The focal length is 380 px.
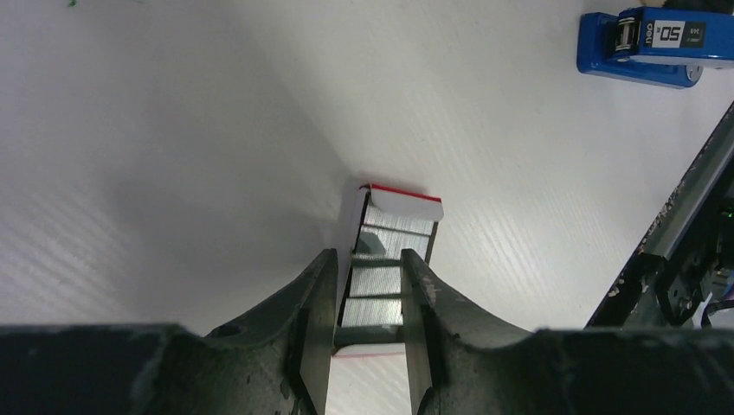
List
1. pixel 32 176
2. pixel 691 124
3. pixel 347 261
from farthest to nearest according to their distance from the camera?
pixel 691 124, pixel 347 261, pixel 32 176

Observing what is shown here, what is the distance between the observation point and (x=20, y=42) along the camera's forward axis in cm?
9.8

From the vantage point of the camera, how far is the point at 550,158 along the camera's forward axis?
21.9 cm

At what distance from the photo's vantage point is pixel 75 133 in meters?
0.106

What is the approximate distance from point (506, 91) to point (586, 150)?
0.274ft

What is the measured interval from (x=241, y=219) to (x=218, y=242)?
11 mm

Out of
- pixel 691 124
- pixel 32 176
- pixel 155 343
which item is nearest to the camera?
pixel 155 343

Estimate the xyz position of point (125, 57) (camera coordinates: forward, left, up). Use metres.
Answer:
(0.110, 0.073, 0.045)

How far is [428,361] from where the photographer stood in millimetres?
74

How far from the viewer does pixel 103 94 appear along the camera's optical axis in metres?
0.108

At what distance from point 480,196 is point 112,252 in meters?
0.160

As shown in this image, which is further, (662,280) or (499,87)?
(662,280)

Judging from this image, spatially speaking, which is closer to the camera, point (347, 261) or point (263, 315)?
point (263, 315)

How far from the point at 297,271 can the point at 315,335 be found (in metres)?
0.061

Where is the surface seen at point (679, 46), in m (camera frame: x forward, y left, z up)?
(0.197, -0.163, 0.087)

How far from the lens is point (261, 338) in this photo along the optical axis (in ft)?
0.215

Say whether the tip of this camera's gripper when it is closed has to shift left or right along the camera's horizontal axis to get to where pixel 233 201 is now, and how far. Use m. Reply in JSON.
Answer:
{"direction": "left", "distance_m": 0.047}

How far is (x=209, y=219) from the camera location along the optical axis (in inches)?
5.06

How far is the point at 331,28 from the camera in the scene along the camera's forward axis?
140 millimetres

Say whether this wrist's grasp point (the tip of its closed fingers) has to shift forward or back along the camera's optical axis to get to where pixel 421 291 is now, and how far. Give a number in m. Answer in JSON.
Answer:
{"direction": "back", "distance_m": 0.053}

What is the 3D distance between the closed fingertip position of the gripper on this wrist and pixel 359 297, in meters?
0.021

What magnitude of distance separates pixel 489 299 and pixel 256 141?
152 mm

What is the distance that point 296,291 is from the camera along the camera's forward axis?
0.320 feet

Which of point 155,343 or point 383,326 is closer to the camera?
point 155,343

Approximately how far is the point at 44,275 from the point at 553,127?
0.238 meters

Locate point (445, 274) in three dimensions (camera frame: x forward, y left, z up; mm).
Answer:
(189, -37, -33)

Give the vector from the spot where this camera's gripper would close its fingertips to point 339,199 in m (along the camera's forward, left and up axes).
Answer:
(0.004, 0.012, 0.023)
